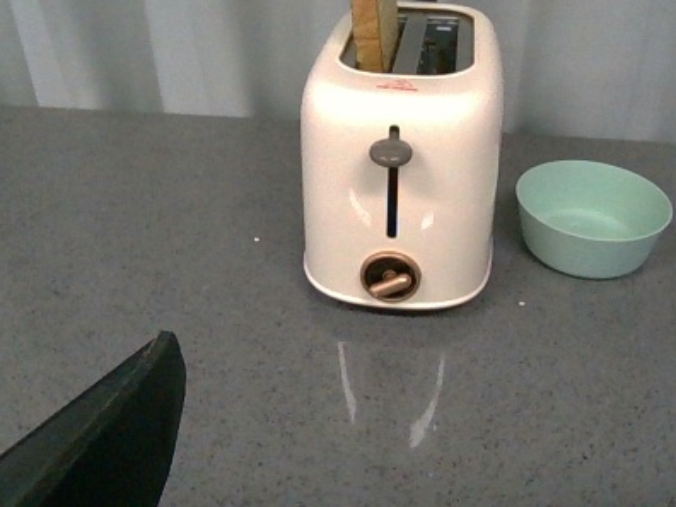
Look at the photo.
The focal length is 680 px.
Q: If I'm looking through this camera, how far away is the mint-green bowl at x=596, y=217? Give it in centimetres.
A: The mint-green bowl at x=596, y=217 sits about 58.1 cm away.
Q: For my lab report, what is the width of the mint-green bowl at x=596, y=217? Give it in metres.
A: That'd be about 0.113 m.
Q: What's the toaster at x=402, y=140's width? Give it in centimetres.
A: Probably around 12.0 cm.
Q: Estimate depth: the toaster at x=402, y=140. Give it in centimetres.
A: 39.2 cm.
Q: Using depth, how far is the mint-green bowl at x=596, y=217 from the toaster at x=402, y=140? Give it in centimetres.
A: Around 25.8 cm.
